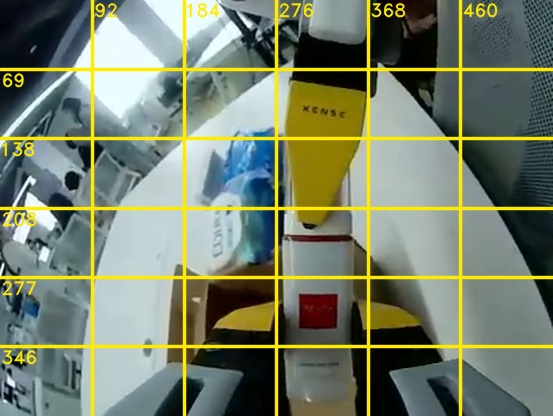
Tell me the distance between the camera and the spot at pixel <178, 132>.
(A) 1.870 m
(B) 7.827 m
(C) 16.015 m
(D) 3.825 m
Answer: (D)
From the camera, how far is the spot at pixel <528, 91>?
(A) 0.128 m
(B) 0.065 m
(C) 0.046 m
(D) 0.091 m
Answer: (A)
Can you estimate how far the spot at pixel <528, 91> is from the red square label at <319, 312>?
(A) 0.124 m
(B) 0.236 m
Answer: (B)
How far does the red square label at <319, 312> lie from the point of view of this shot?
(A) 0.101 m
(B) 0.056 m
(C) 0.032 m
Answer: (A)
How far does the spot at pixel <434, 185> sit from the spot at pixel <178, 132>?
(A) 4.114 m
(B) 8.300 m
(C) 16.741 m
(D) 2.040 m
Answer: (A)
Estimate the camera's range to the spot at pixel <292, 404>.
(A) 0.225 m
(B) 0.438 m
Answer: (A)
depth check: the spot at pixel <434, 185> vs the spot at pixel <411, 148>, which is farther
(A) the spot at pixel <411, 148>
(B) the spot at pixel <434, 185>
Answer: (A)
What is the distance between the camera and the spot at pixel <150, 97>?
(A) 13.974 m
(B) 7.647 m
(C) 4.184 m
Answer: (C)
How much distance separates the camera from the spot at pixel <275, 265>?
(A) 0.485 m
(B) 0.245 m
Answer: (B)
